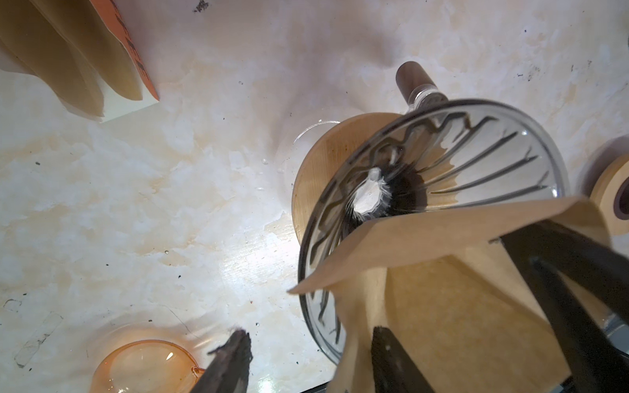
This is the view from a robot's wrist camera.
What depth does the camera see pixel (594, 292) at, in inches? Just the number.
2.9
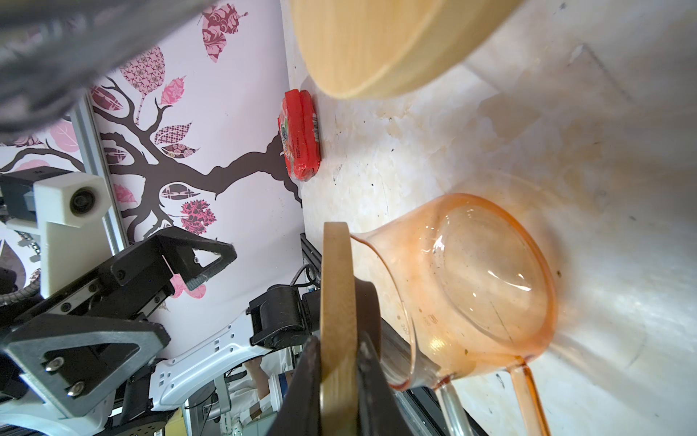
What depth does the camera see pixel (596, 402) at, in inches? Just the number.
4.7
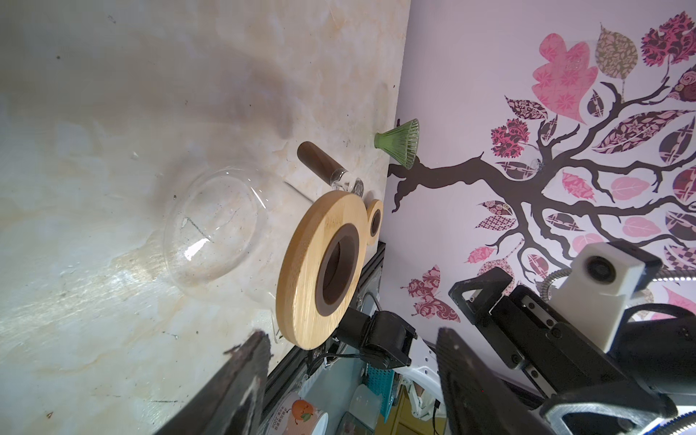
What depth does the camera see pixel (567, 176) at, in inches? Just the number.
21.7
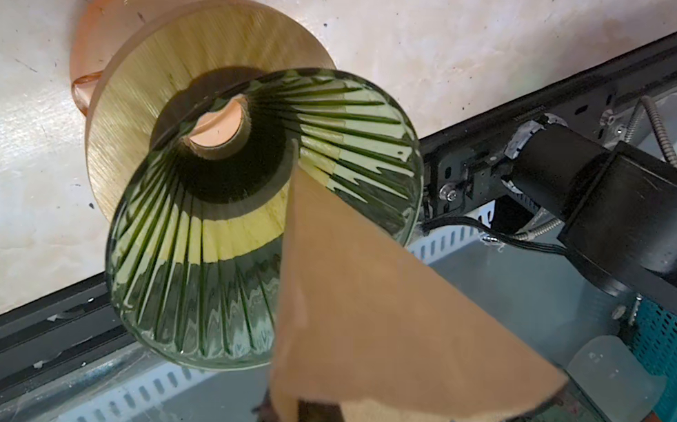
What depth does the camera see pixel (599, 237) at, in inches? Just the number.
13.1
